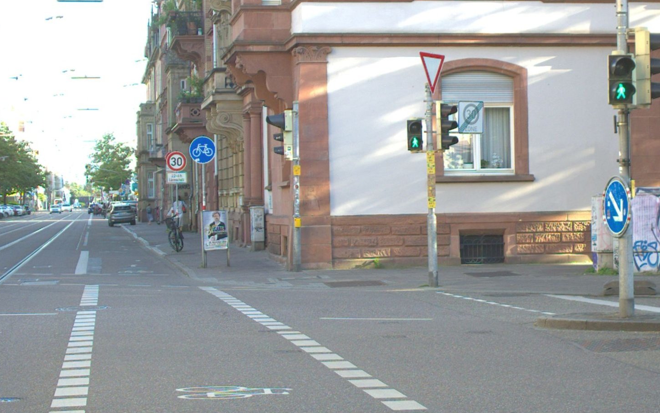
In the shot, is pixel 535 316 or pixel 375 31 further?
pixel 375 31

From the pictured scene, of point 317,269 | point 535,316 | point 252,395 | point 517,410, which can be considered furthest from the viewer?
point 317,269

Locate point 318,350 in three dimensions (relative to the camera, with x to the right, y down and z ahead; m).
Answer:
(-0.11, 1.40, 15.27)

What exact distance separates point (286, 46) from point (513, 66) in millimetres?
4936

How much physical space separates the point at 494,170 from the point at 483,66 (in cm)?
222

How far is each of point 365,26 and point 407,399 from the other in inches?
852

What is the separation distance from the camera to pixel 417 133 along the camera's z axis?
32.7m

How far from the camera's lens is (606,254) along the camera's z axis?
97.2ft

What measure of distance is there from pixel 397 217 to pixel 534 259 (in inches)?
121

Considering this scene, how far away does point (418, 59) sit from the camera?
32735 millimetres

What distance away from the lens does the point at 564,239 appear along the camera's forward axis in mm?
33068

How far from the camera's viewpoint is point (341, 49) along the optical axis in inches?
1276

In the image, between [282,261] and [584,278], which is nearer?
[584,278]

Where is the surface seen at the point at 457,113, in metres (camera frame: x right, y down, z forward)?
(2.24, -1.61, 27.27)

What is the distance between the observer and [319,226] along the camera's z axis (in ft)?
106

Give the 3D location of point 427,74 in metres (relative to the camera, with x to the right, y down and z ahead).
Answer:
(2.06, -2.75, 32.75)

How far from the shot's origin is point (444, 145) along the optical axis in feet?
107

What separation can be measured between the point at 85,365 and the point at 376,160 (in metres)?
18.9

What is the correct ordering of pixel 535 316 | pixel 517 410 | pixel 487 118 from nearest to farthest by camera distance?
1. pixel 517 410
2. pixel 535 316
3. pixel 487 118

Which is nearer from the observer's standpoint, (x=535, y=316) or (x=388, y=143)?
(x=535, y=316)

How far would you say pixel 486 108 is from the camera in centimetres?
2810

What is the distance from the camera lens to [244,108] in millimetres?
47464

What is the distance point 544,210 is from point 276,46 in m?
6.76
